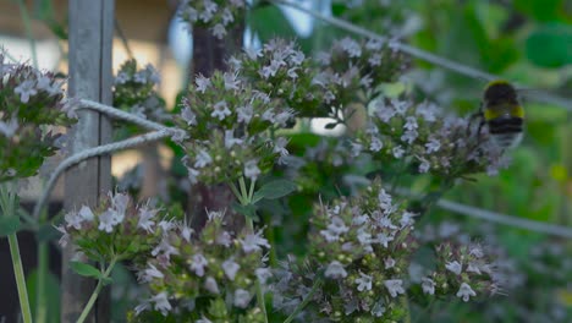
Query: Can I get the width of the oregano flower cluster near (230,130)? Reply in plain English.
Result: The oregano flower cluster near (230,130) measures 2.7cm across.
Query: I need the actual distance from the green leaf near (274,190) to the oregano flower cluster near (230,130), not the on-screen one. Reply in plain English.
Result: Taking depth into account, the green leaf near (274,190) and the oregano flower cluster near (230,130) are 1.9cm apart.
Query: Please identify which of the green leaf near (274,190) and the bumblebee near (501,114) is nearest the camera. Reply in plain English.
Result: For the green leaf near (274,190) versus the bumblebee near (501,114), closer to the camera is the green leaf.
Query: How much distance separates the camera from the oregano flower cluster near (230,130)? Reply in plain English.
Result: In camera coordinates, the oregano flower cluster near (230,130) has a depth of 26.8cm.
